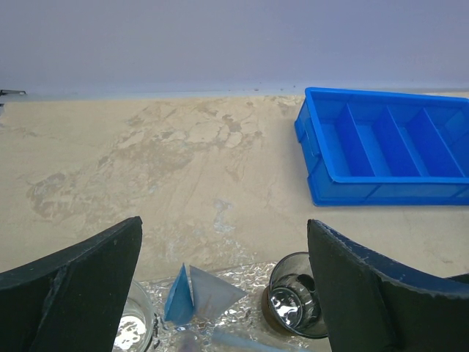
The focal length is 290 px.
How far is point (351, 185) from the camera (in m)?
0.422
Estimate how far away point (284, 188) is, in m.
0.483
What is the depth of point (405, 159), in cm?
49.7
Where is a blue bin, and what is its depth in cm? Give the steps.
Position in the image: (378, 148)
Opposite edges: (381, 92), (381, 204)
Span in pixels = 204 - 92 = 112 px
Actual span ~ 20.6 cm
Distance from the camera = focal length * actual span / span in pixels = 290 * 20.6 / 112 = 53.3 cm
